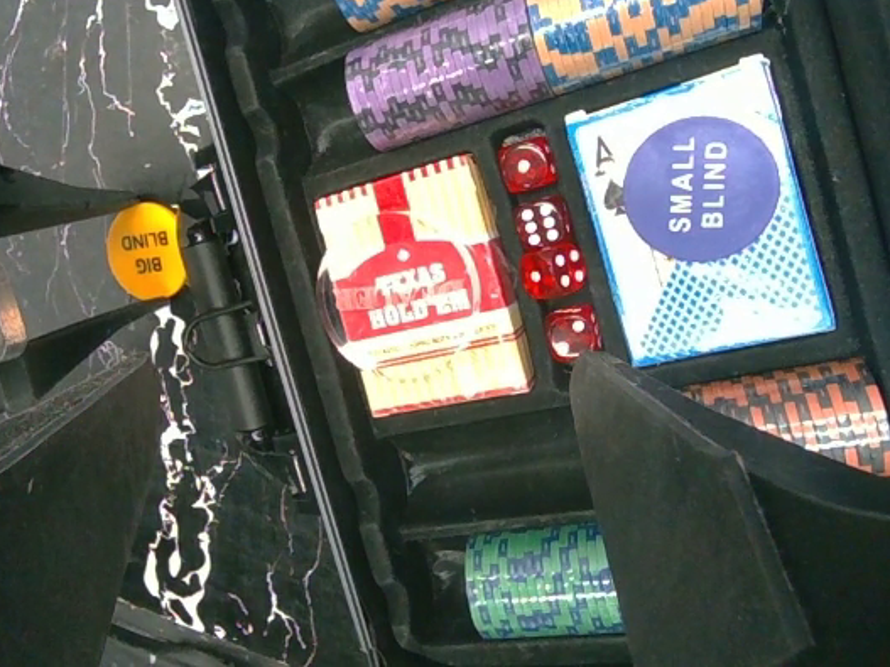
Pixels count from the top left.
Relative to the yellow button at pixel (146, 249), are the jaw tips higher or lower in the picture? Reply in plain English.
In the picture, the jaw tips appear lower than the yellow button at pixel (146, 249).
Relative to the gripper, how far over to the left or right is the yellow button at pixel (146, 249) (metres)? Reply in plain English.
I need to move sideways to line up with the yellow button at pixel (146, 249), and the move is 0.103 metres left.
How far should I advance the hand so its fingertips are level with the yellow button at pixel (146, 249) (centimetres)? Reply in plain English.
The approach depth from the fingertips to the yellow button at pixel (146, 249) is about 15.6 centimetres.
